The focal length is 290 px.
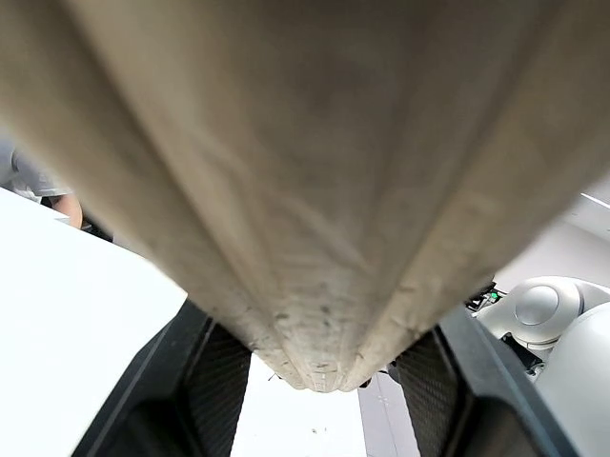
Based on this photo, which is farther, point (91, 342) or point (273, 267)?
point (91, 342)

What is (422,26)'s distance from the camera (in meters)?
0.030

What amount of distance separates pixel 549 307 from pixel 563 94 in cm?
32.2

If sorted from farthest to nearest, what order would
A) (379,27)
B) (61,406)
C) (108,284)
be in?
(108,284)
(61,406)
(379,27)

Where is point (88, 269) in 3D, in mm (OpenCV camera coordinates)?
(-433, 43, 555)

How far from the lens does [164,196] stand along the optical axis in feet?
0.138

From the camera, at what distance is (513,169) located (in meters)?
0.038

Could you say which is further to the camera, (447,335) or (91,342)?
(91,342)

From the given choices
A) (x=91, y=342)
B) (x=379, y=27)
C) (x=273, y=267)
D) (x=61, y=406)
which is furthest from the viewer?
(x=91, y=342)

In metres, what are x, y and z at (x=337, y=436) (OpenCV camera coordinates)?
(0.035, 0.279, 0.428)

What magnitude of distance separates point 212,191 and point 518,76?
40 mm

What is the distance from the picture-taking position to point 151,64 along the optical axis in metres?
0.033

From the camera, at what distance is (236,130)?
0.035 meters

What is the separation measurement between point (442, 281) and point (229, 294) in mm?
41

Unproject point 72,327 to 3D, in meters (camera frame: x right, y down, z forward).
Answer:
(-0.339, 0.112, 0.406)

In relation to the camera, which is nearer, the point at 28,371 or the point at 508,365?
the point at 508,365

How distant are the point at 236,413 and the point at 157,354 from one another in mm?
31

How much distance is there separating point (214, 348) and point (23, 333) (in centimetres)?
46.3

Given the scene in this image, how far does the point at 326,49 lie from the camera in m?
0.031

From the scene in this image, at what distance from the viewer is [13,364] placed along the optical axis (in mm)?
316

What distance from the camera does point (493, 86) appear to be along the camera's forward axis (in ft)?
0.108

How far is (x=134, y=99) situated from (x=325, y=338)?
0.057 m

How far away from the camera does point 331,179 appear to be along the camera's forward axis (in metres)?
0.038
